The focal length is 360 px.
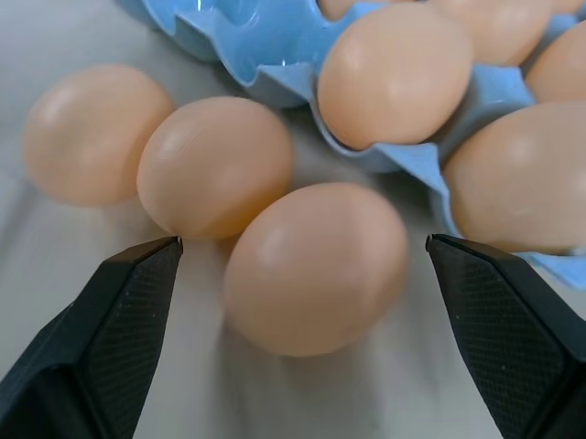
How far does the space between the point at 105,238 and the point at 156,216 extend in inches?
1.49

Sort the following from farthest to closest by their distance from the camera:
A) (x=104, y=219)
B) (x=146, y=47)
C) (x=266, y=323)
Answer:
(x=146, y=47)
(x=104, y=219)
(x=266, y=323)

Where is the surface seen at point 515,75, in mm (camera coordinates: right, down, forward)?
(73, -45, 114)

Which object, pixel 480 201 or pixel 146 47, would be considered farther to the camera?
pixel 146 47

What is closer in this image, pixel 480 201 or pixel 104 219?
pixel 480 201

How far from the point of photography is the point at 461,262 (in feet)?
0.28

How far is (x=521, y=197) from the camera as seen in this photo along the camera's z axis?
0.285ft

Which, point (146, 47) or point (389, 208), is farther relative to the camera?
point (146, 47)

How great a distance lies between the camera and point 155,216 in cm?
9.7

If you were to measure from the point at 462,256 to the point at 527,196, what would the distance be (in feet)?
0.07

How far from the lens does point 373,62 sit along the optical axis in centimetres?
9.8

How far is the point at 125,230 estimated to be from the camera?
0.405ft

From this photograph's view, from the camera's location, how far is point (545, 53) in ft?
0.39

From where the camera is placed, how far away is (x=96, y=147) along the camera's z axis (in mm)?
100

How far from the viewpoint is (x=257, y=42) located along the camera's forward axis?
0.484ft

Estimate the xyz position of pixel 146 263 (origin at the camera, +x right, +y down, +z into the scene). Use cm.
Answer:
(-3.0, 1.0, 7.7)

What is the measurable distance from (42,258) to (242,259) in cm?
7.8

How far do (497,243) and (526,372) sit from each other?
4.0cm

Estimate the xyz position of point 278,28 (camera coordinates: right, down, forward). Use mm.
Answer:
(-3, -78, 148)

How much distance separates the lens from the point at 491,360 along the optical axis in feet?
0.24

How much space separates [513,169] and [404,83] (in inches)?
1.39

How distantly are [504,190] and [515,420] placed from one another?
5.1 centimetres

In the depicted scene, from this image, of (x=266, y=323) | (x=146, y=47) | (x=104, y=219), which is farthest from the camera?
(x=146, y=47)
